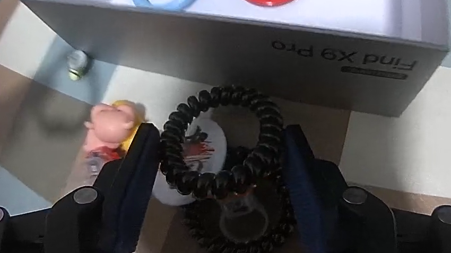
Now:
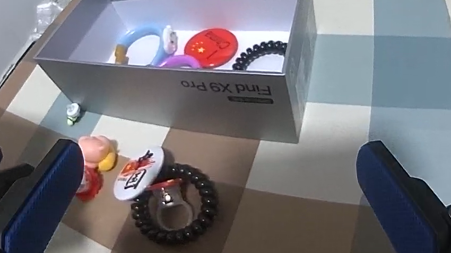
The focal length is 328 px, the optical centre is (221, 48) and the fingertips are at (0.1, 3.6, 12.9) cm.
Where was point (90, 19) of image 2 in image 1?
out of view
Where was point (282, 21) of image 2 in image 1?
out of view
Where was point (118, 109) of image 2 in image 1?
[143, 59]
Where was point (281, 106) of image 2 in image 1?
[412, 81]
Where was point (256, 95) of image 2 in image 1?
[388, 68]
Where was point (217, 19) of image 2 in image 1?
out of view
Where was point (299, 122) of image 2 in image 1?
[411, 96]
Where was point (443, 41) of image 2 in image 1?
out of view
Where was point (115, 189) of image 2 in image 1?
[156, 187]
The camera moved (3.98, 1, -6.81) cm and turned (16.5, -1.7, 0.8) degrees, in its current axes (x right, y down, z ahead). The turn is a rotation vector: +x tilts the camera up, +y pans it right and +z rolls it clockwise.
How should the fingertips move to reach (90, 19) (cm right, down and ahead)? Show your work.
In image 1: out of view, so can't triangulate
Depth ≈ 26.4 cm
Right of the camera ≈ -11.2 cm
Down from the camera ≈ -2.5 cm
From the fingertips = (right, down, depth) - fingertips = (-11.2, -2.5, 26.4) - (0.1, 3.6, 12.9) = (-11.3, -6.1, 13.5) cm
Would closing now pinch that exact spot? no
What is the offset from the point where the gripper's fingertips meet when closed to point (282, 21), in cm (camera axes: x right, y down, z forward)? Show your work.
In image 1: out of view, so can't triangulate
Depth ≈ 24.2 cm
Right of the camera = (x - centre x) × depth / focal length = (282 - 221) × 24.2 / 328 = 4.5 cm
Down from the camera = (y - centre y) × depth / focal length = (21 - 48) × 24.2 / 328 = -2.0 cm
From the fingertips = (right, down, depth) - fingertips = (4.5, -2.0, 24.2) - (0.1, 3.6, 12.9) = (4.4, -5.6, 11.3) cm
Would closing now pinch that exact spot? no
